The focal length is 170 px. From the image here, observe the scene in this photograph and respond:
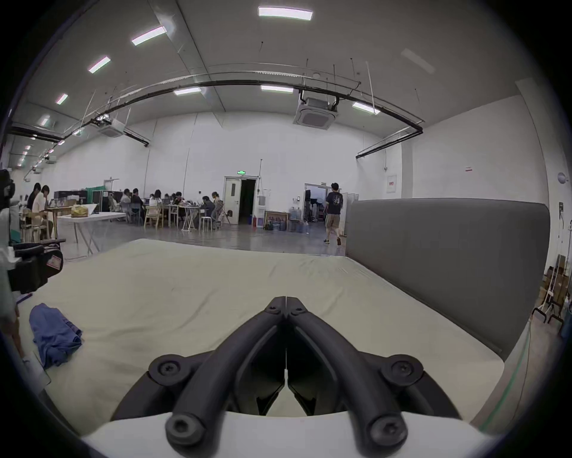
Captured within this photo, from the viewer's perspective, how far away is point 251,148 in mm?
7392

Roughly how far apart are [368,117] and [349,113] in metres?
0.965

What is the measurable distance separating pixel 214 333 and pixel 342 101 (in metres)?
8.006

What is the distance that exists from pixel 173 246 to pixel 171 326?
1.020 m

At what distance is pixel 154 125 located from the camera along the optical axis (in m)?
6.376

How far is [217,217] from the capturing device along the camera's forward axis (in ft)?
19.229

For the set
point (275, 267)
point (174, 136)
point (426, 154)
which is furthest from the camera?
point (174, 136)

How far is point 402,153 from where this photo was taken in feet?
21.203

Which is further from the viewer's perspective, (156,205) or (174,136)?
(174,136)

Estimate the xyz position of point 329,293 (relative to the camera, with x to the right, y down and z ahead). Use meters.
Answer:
(0.207, 0.304, 0.757)

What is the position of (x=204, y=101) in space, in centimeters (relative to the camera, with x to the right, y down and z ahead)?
(-369.3, -584.2, 573.1)

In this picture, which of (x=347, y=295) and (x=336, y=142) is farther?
(x=336, y=142)

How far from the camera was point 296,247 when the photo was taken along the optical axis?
15.993 feet

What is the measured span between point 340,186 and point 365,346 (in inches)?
339.65

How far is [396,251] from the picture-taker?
85.6cm

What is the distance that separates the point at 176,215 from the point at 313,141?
7047 mm

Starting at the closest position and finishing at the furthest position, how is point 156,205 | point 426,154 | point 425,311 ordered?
point 425,311 < point 156,205 < point 426,154

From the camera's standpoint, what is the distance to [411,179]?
655.6 centimetres

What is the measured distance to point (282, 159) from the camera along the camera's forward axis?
767.2cm

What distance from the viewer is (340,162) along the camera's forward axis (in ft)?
26.379

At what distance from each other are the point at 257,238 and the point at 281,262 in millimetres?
4312

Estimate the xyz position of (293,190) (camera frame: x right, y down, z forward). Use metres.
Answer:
(0.354, -1.879, 7.966)
